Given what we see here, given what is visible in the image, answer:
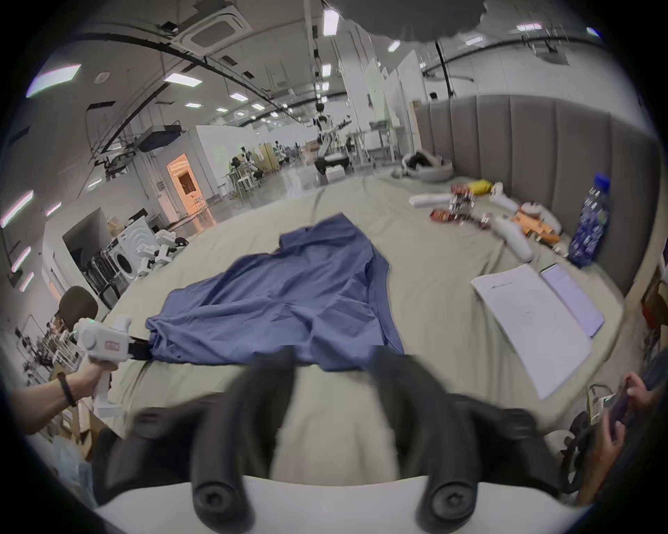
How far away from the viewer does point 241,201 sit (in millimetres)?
4463

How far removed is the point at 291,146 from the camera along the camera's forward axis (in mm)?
6229

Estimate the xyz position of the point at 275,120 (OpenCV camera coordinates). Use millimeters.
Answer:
(-2175, -5461, 5847)

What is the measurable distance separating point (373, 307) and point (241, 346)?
22.4 centimetres

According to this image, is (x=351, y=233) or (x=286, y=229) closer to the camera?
(x=351, y=233)

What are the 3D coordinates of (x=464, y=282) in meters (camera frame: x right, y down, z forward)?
(0.217, 0.026, 0.285)

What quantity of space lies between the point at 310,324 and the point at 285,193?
12.127 feet

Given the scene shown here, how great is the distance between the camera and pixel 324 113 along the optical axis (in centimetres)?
325.0

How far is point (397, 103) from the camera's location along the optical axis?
2.62 m

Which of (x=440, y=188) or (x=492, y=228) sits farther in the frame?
(x=440, y=188)

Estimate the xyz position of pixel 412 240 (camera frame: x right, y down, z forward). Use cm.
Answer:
(17.5, -6.1, 41.7)

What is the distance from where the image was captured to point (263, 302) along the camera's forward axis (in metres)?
0.36

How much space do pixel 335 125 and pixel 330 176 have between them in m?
1.33

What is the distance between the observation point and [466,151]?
568 millimetres

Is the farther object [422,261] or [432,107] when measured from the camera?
[432,107]

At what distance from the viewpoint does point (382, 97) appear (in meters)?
2.69

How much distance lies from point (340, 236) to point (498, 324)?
0.37 meters

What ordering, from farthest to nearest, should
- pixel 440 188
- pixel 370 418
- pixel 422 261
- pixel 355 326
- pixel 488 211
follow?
pixel 440 188
pixel 488 211
pixel 422 261
pixel 355 326
pixel 370 418

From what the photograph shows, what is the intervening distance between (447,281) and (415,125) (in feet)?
3.33

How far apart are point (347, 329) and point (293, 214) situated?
1.964 feet

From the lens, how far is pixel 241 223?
0.89 m

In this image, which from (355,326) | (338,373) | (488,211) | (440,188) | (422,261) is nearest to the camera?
(338,373)

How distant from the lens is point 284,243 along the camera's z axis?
500 millimetres
